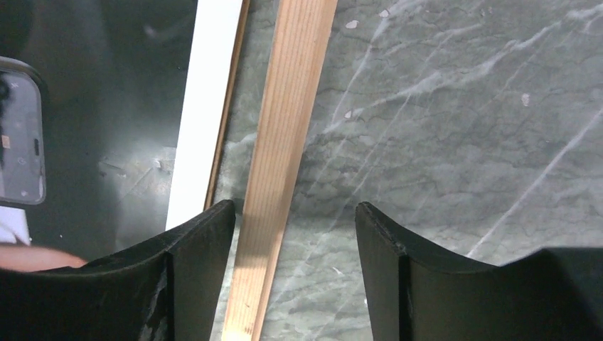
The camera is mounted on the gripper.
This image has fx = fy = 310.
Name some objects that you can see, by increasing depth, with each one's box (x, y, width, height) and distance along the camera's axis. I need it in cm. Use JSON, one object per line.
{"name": "wooden strip", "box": [223, 0, 114, 341], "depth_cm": 11.9}
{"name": "wooden strip", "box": [204, 0, 46, 210], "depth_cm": 12.1}
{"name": "wooden strip", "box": [166, 0, 83, 229], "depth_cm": 12.1}

